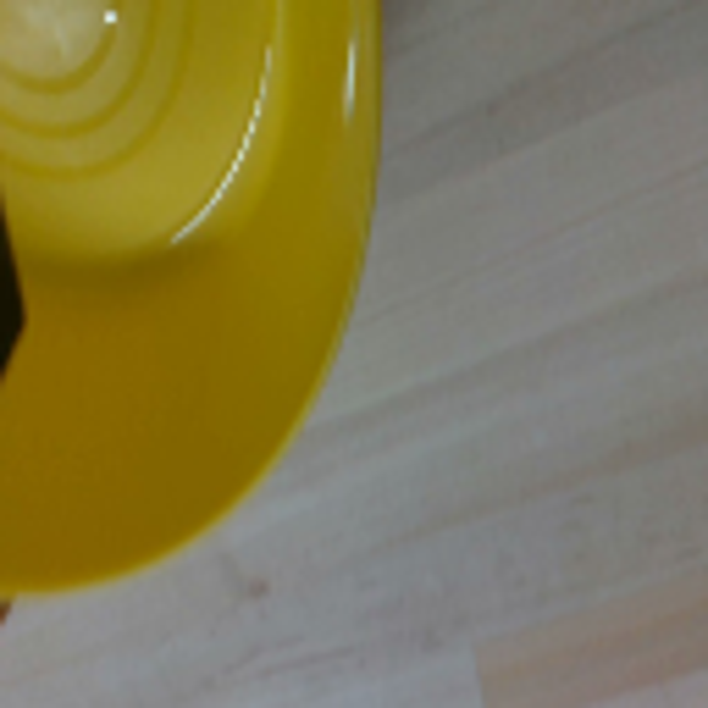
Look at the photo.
The distance between the lens and pixel (251, 345) is 4.7in.
Pixel (229, 633) appears at a camera distance of 7.6in.
The z-distance from the camera to the yellow dish near (152, 262) is 5.4in.
The range from the camera to pixel (24, 152) is 5.3in.
Depth comparison of pixel (91, 544) and pixel (157, 163): the farther is pixel (157, 163).
